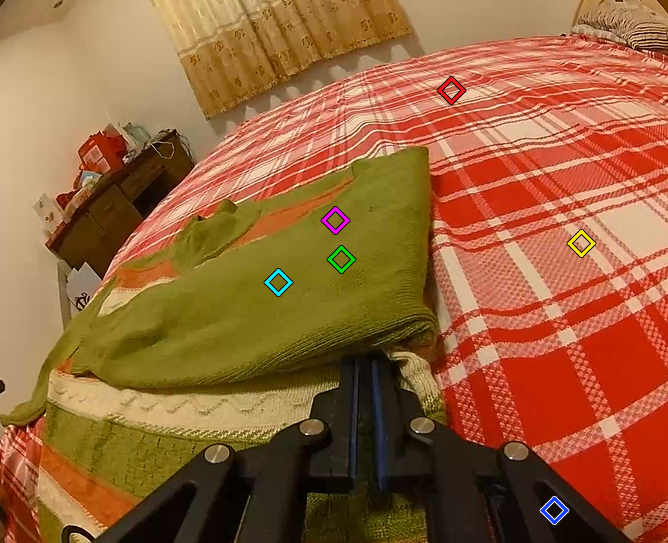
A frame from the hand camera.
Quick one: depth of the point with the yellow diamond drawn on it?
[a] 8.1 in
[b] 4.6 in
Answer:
b
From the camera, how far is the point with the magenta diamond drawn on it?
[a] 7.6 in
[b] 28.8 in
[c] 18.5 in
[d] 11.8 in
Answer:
a
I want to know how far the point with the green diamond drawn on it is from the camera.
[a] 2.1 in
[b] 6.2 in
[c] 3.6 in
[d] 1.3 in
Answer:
b
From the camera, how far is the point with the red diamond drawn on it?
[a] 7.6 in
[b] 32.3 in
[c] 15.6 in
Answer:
c
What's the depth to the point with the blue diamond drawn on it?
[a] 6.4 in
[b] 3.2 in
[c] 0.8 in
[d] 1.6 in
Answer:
d
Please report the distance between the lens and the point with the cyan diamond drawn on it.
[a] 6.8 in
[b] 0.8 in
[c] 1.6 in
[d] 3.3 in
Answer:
a
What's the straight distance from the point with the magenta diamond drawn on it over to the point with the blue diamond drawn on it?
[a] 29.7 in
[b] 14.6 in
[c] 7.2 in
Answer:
c
